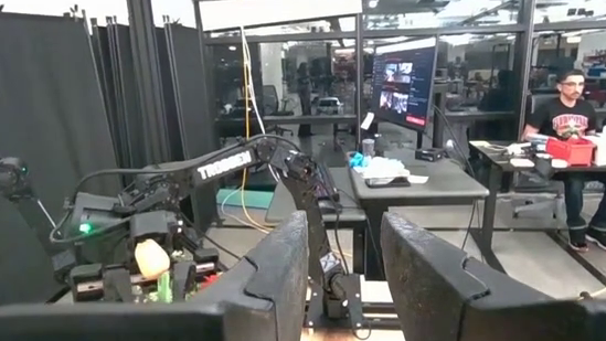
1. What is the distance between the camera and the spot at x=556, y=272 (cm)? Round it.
248 centimetres
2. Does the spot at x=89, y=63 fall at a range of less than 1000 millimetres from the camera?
no
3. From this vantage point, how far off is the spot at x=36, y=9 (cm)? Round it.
211 centimetres
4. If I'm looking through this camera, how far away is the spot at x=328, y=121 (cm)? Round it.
358 centimetres
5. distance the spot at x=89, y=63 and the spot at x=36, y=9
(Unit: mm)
407 millimetres
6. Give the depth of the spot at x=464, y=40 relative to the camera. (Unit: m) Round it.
3.40 metres
